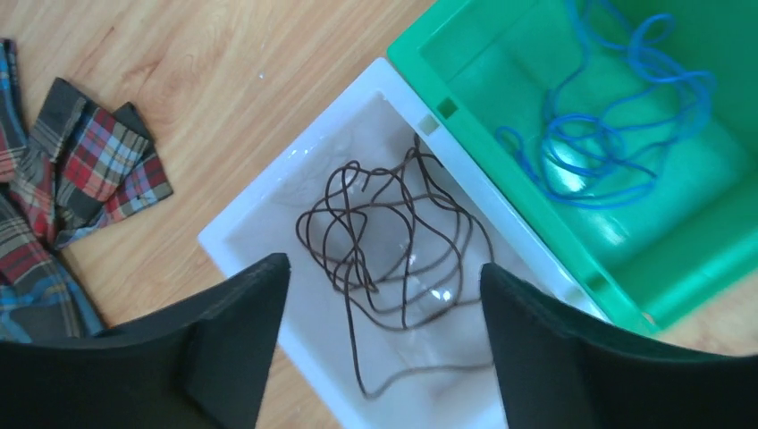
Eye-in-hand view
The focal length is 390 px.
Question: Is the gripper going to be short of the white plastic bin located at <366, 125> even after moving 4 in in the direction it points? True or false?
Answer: false

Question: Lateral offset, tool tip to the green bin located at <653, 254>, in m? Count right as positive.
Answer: +0.142

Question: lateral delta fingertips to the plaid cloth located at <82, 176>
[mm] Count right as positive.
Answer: -215

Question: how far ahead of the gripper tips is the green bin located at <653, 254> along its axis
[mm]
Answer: 36

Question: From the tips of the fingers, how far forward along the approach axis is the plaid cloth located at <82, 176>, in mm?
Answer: 110

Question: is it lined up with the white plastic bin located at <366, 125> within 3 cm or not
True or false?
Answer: true

